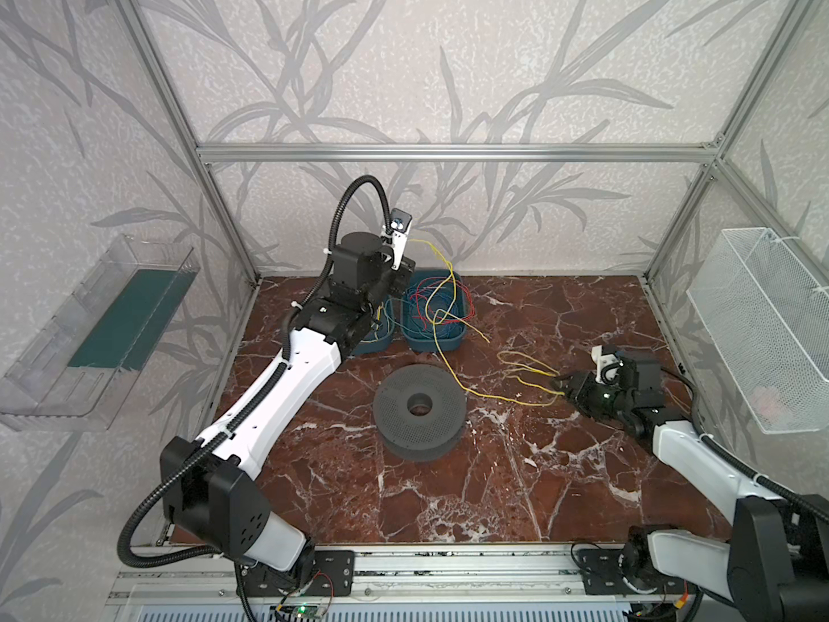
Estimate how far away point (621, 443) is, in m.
0.917
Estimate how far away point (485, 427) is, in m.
0.937
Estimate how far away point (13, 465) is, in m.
0.571
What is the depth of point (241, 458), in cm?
42.7
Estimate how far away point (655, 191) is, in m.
1.082
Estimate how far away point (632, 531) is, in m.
0.700
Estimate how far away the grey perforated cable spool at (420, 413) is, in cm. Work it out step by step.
True size ≈ 19.1 cm
Edges: (374, 413), (465, 413)
Apparent size = 465 - 374 = 91 px
Focal length ≈ 420 px
Depth = focal length × true size / apparent size = 420 × 19.1 / 91 = 88.2 cm
